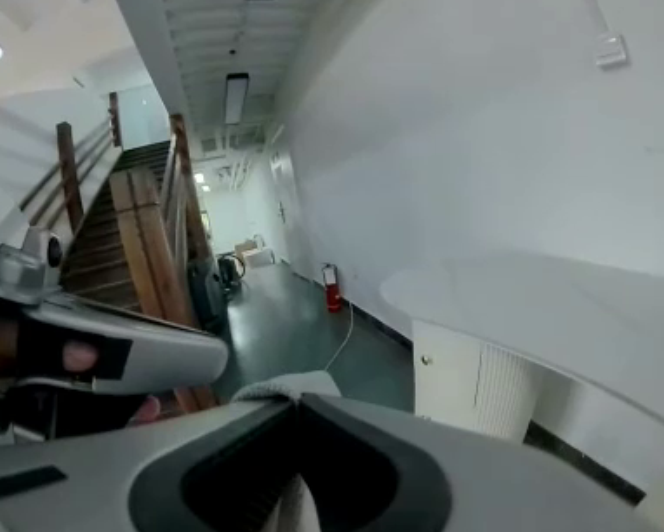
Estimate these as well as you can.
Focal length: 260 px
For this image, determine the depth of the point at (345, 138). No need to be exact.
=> 177 centimeters
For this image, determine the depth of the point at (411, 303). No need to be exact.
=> 62 centimeters
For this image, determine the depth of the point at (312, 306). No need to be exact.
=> 265 centimeters
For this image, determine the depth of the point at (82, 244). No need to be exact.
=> 199 centimeters
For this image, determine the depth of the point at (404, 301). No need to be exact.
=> 63 centimeters
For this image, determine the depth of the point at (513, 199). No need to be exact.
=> 84 centimeters
